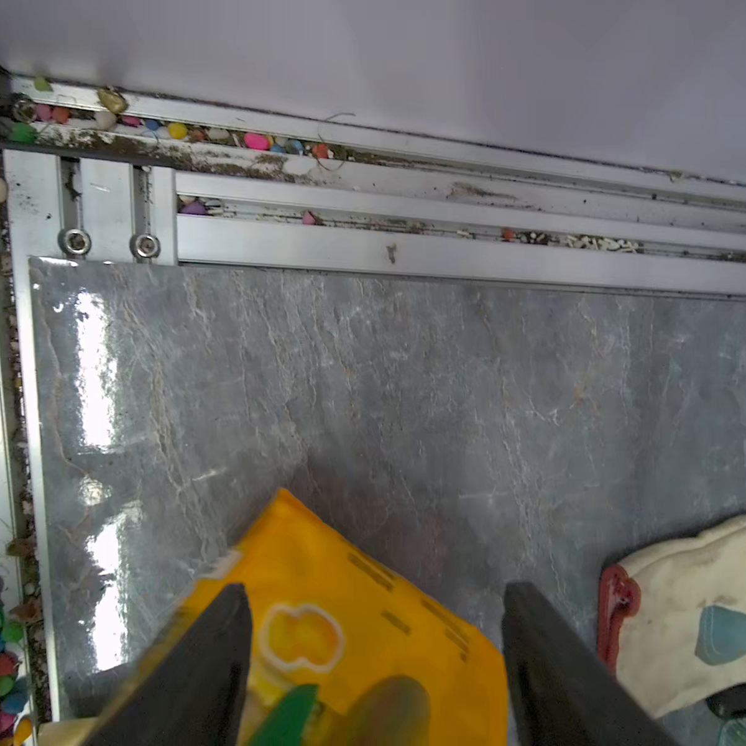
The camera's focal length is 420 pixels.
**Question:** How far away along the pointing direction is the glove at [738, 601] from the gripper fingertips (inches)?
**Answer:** 5.3 in

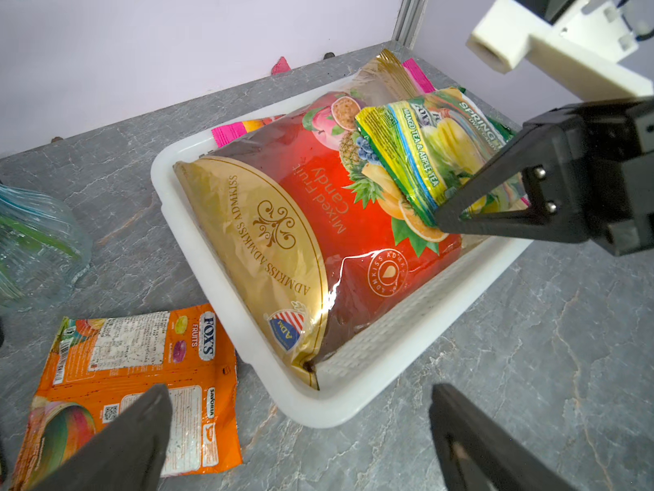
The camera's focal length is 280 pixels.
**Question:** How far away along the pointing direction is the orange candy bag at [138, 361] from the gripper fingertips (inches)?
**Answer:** 4.3 in

